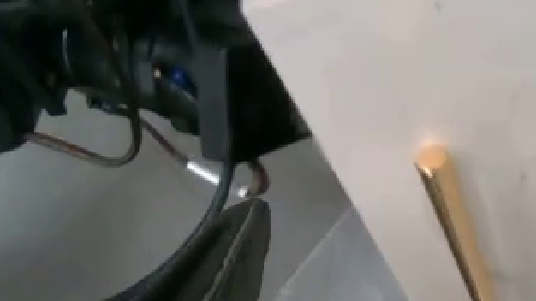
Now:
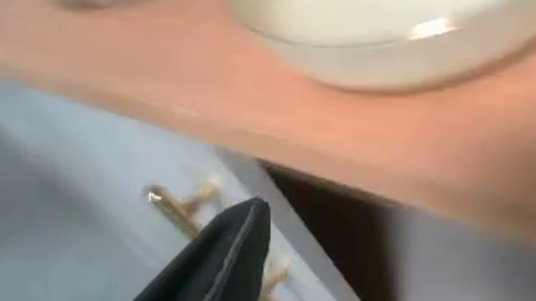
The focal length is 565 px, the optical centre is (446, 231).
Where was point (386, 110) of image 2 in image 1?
out of view
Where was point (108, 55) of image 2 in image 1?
out of view
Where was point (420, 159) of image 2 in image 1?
out of view
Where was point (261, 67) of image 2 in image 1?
out of view
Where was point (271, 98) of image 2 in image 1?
out of view
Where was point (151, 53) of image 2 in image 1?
out of view
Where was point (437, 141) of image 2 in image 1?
out of view
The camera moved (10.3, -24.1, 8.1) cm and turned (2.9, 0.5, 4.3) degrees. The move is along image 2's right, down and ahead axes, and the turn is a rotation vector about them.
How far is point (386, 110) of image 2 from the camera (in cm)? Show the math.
Match in image 1: out of view, so can't triangulate
Estimated depth ≈ 17.8 cm
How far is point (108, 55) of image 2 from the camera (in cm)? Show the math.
Match in image 1: out of view, so can't triangulate
Estimated depth ≈ 23.4 cm
